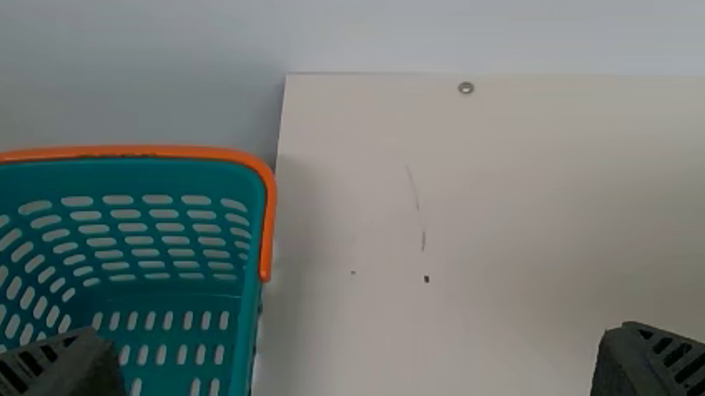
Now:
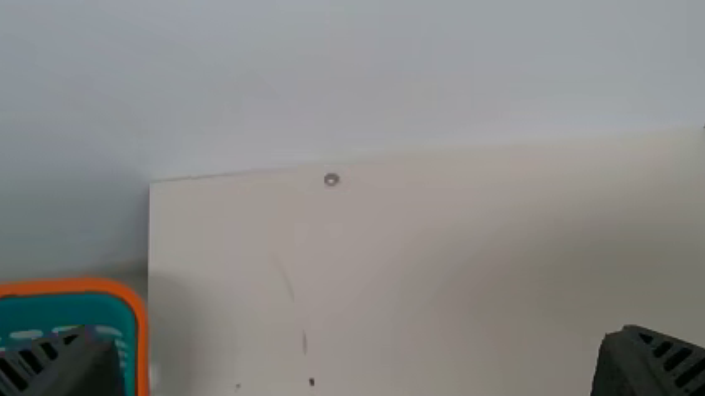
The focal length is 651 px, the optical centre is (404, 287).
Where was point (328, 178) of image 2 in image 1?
[463, 87]
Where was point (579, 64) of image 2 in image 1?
out of view
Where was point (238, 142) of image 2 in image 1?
[380, 37]
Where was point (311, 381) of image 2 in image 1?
[425, 278]
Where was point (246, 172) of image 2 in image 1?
[383, 72]
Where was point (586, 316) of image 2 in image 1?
out of view
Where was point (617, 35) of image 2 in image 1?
out of view
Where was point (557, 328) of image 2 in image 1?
[688, 264]
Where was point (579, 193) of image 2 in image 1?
out of view
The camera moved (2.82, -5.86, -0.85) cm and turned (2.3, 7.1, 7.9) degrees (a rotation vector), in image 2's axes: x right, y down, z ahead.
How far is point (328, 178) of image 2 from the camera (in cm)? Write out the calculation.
In image 1: (463, 87)
Lens distortion: small
Corrected for the turn = (463, 87) rotated by (-2.3, -7.1, -7.9) degrees = (356, 115)
Parallax in y = 115 - 178 = -63 px
Pixels from centre = 115 - 287 = -172 px
Depth = (focal length * move down - pixels from centre * move ahead) / parallax = (651 * (-5.86) - (-172) * (-0.85)) / (-63) = (-3814.86 - 146.2) / (-63) = -3961.06 / (-63) = 62.9 cm
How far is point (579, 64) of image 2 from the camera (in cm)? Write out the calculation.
In image 1: out of view, so can't triangulate
Depth by eye ~ 58.5 cm
